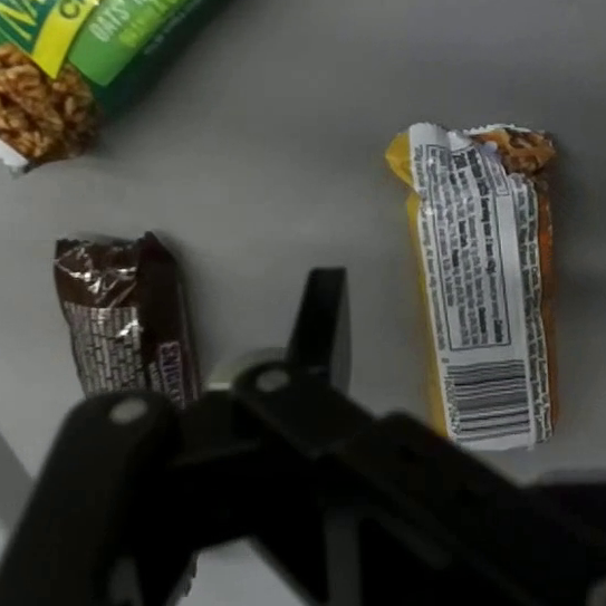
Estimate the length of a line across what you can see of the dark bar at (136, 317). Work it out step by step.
True size ≈ 3.6 cm
Edge pixels: (68, 331), (188, 308)
Size in pixels = √((188 − 68)² + (331 − 308)²) = 122 px
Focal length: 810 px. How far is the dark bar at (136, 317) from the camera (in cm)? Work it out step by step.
Depth = focal length × true size / size in pixels = 810 × 3.6 / 122 = 23.9 cm
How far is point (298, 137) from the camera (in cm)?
25.3
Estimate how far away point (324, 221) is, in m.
0.27
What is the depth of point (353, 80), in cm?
24.6
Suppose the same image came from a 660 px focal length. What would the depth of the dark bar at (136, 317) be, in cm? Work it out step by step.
Depth = focal length × true size / size in pixels = 660 × 3.6 / 122 = 19.5 cm
